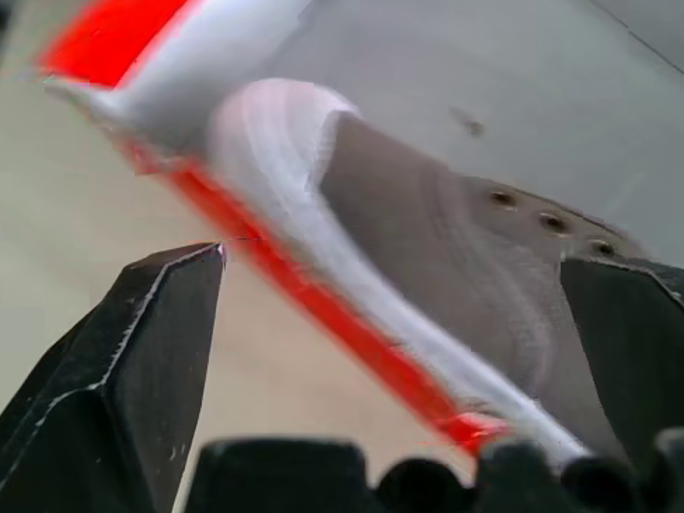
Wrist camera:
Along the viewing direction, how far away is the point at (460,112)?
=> Depth: 19.9 cm.
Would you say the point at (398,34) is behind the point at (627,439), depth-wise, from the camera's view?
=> Yes.
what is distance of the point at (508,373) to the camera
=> Close to 11.0 cm.
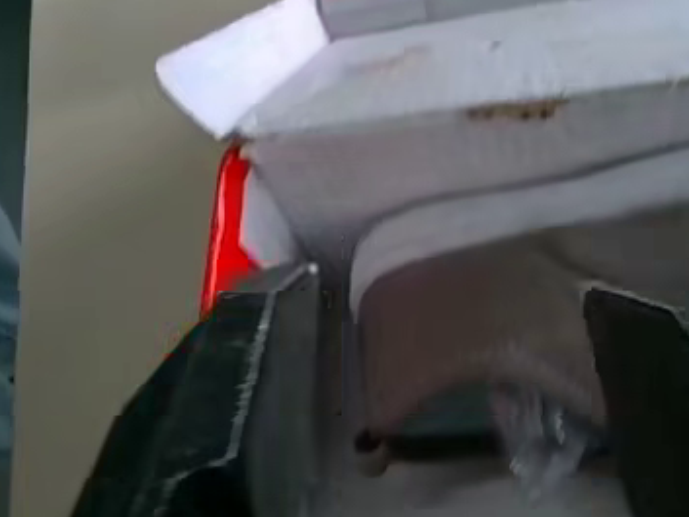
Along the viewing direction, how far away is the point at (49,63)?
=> Depth: 30.8 cm.
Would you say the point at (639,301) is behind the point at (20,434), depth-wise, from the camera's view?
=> No.
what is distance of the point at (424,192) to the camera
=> Close to 18.2 cm.
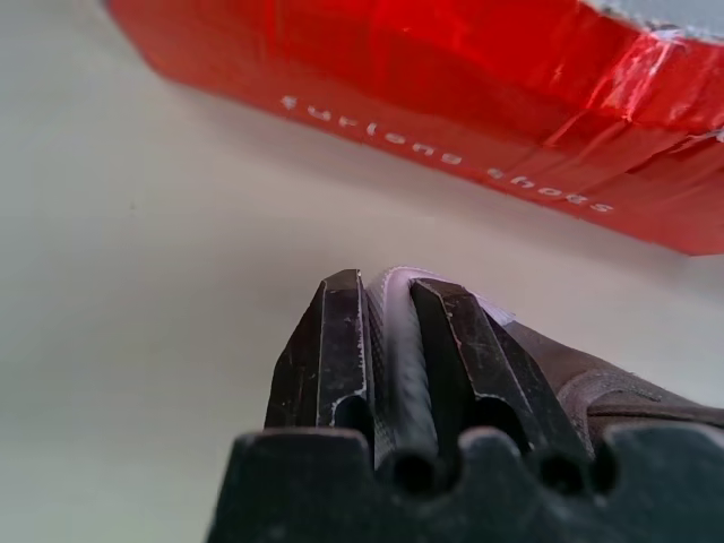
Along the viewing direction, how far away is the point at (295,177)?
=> Depth: 14.4 cm.
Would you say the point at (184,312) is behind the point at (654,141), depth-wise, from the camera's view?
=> Yes.
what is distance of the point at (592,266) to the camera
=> Close to 15.4 cm.
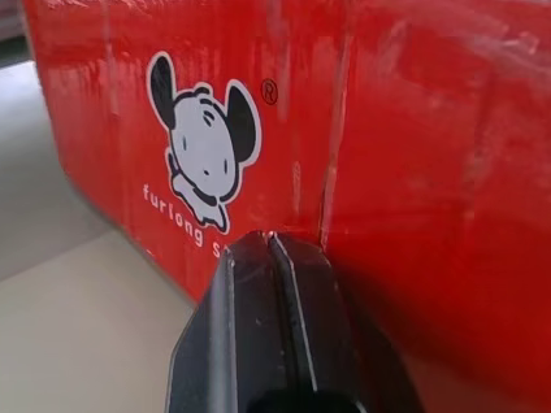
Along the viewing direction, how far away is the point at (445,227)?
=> Depth: 7.6 cm.
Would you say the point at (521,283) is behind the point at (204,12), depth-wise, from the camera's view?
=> No.
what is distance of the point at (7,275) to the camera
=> Close to 16.0 cm.
